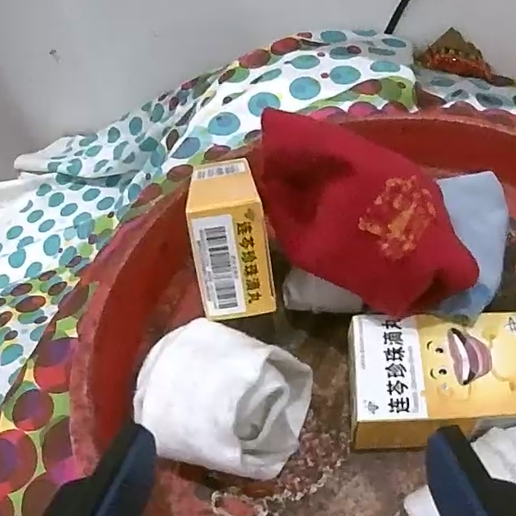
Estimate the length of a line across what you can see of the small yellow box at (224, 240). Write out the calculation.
Physical size ≈ 3.1 cm
Edge pixels: (190, 247), (266, 233)
Apparent size = √((266 − 190)² + (247 − 233)²) = 77 px
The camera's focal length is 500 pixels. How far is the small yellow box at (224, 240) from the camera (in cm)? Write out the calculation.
Depth = focal length × physical size / apparent size = 500 × 3.1 / 77 = 20.1 cm
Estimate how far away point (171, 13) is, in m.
0.491
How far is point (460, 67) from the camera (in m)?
0.413
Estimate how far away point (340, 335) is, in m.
0.251
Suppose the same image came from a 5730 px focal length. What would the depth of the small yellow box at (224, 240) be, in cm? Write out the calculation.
Depth = focal length × physical size / apparent size = 5730 × 3.1 / 77 = 230.7 cm
